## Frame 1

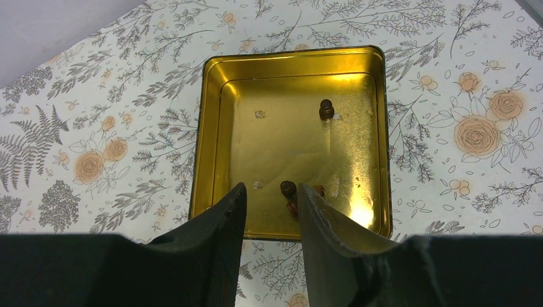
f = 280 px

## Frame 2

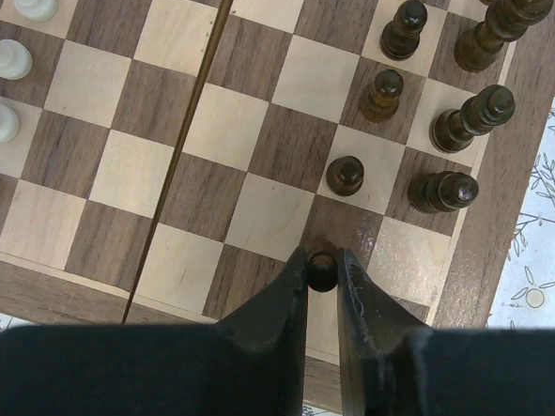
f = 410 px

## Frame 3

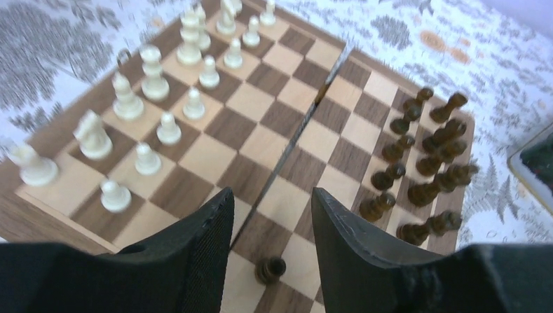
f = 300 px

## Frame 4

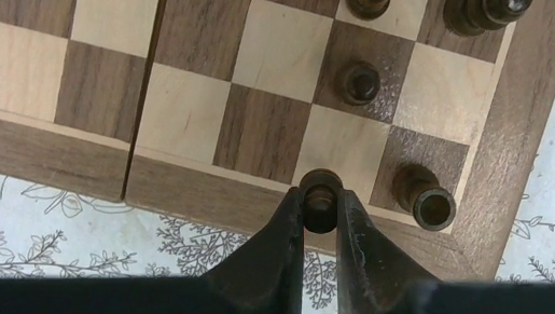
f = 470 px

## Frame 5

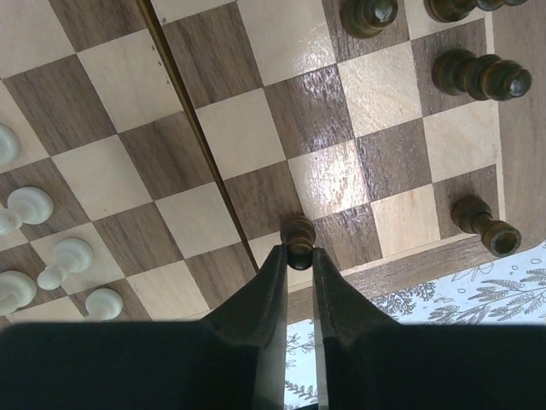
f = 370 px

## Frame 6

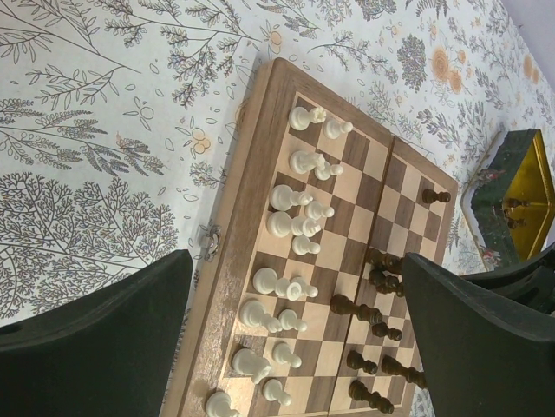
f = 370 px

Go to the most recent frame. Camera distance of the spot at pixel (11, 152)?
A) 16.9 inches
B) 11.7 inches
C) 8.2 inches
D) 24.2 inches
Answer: C)
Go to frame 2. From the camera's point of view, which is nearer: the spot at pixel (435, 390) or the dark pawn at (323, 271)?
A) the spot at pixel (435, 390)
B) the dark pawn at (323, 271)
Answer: A)
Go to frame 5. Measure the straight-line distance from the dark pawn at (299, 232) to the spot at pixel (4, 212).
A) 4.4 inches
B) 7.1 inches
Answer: A)
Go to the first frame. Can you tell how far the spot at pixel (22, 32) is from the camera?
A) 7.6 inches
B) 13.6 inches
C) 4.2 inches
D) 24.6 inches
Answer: B)
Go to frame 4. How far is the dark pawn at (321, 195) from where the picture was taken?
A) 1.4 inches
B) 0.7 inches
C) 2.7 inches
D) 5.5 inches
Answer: D)
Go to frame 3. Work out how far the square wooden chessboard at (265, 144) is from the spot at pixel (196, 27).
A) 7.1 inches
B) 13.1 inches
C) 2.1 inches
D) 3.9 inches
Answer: D)
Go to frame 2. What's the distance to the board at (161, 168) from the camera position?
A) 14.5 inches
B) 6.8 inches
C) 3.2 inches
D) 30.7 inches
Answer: B)
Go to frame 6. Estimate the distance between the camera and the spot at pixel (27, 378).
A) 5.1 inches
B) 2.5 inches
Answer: B)
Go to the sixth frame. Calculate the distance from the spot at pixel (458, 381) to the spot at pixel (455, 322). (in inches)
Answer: 0.6 inches
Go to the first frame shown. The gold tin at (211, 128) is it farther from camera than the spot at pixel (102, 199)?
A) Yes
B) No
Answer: B)
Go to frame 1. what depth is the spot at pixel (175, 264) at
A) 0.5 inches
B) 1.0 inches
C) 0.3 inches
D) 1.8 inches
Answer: D)
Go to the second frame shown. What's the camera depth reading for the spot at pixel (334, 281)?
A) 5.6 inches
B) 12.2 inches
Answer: A)
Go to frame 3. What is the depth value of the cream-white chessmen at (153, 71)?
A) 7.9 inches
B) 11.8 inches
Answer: A)
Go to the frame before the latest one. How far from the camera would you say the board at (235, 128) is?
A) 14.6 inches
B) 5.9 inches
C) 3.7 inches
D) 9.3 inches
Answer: B)
